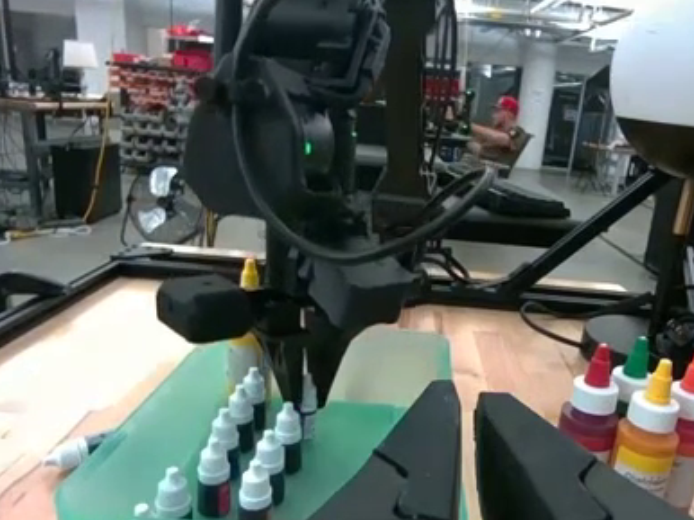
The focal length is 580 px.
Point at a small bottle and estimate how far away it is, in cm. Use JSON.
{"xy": [644, 439], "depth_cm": 35.8}
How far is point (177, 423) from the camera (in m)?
0.468
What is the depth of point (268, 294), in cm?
39.5
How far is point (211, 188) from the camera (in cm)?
33.9
